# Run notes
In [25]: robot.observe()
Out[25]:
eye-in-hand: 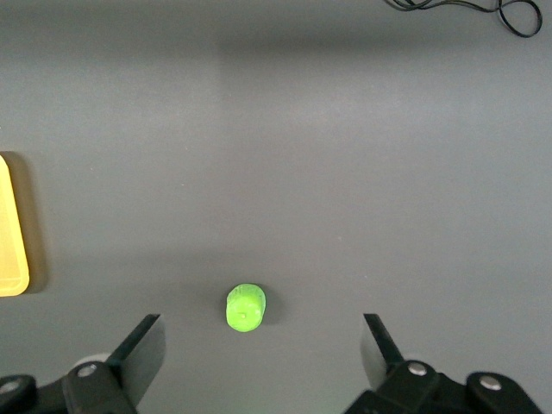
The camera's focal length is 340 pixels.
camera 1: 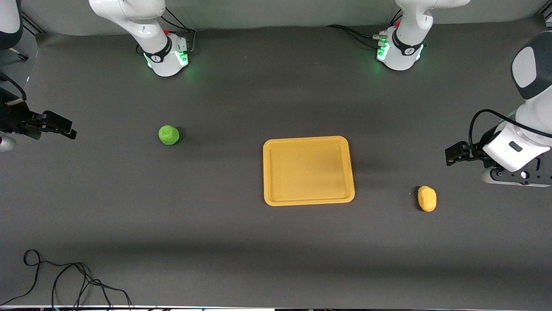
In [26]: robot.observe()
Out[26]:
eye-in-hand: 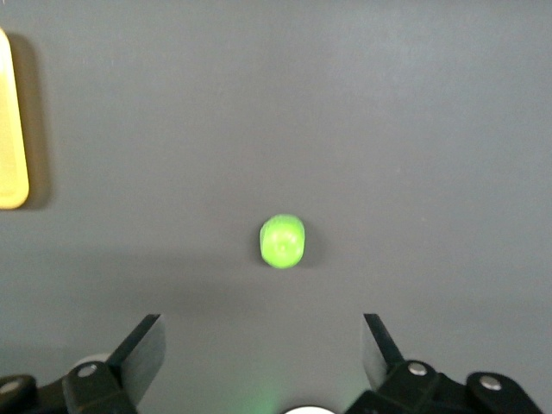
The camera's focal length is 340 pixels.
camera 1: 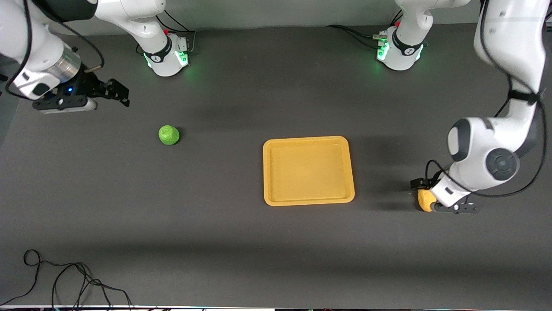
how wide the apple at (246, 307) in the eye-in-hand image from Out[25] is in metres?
0.069 m
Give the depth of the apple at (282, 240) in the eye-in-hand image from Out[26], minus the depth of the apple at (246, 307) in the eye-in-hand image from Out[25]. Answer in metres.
-0.086 m
